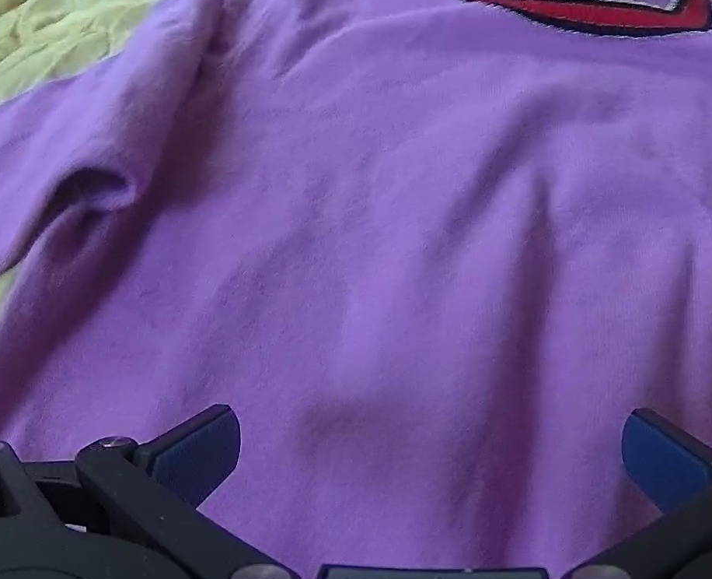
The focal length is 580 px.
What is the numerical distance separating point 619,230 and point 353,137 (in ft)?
0.367

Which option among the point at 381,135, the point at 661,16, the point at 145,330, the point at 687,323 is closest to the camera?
the point at 687,323

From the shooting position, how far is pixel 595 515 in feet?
0.475

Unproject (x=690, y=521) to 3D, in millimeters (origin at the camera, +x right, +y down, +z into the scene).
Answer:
(45, 33, 66)

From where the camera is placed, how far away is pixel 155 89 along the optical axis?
0.747ft

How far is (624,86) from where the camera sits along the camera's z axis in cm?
23.3

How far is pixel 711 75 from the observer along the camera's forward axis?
23.8 centimetres

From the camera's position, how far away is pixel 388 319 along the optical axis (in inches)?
7.43

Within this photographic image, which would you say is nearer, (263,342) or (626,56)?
(263,342)

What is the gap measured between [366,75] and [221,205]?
0.092 metres

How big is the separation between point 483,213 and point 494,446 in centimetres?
8.4

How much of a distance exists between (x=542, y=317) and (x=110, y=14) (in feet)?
1.046

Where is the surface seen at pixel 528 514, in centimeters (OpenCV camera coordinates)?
(4.7, 6.4, 15.0)

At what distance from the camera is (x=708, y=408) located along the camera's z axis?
0.157m

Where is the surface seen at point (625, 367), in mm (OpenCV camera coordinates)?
(84, 25, 168)

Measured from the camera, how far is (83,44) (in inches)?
12.13

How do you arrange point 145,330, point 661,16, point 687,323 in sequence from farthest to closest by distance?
point 661,16
point 145,330
point 687,323

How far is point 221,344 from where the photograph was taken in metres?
0.191

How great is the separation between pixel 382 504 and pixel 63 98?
0.271 m

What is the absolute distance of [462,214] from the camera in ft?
0.666

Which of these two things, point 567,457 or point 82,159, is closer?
point 567,457

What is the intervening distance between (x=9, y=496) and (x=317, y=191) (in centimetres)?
16.4

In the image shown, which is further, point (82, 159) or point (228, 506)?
point (82, 159)
